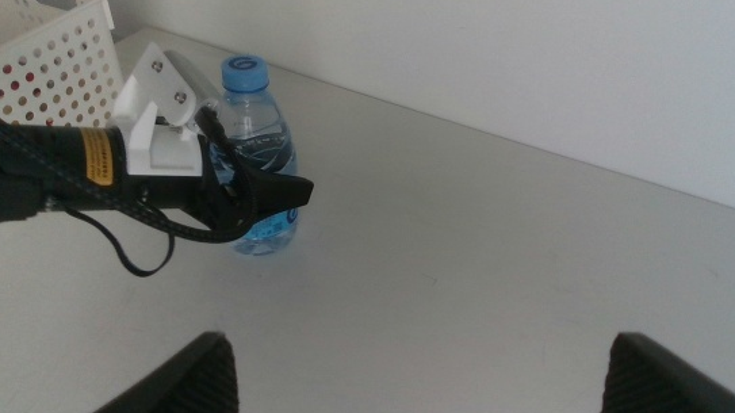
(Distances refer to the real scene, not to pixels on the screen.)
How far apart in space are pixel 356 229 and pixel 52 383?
26.7 centimetres

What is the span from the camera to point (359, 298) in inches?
19.62

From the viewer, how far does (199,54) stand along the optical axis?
2.600 ft

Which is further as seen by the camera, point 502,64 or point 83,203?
point 502,64

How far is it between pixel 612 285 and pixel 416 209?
0.607 feet

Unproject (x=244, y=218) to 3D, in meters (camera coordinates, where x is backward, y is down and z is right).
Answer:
(-0.420, 0.008, -0.084)

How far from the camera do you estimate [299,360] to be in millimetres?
455

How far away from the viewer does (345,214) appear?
57.5 centimetres

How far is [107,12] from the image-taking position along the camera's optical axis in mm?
601

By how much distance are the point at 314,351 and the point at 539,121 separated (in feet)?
1.064

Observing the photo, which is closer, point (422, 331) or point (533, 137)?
point (422, 331)

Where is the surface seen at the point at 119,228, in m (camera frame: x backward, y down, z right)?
(-0.568, 0.020, -0.227)

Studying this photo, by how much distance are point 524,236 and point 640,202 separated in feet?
0.412

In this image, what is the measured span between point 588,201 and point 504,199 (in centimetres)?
7.9

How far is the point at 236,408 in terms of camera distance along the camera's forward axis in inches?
4.76

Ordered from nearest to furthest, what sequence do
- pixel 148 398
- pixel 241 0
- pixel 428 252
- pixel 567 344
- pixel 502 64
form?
1. pixel 148 398
2. pixel 567 344
3. pixel 428 252
4. pixel 502 64
5. pixel 241 0

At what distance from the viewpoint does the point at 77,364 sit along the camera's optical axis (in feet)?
1.491

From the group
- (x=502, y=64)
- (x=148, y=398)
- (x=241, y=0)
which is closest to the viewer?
(x=148, y=398)

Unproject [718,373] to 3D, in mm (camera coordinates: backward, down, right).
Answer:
(-435, 120, 252)

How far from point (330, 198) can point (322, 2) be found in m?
0.217

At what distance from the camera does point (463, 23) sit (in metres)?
0.586

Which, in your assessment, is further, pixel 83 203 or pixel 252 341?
pixel 252 341

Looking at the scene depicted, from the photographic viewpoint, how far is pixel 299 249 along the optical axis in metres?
0.542
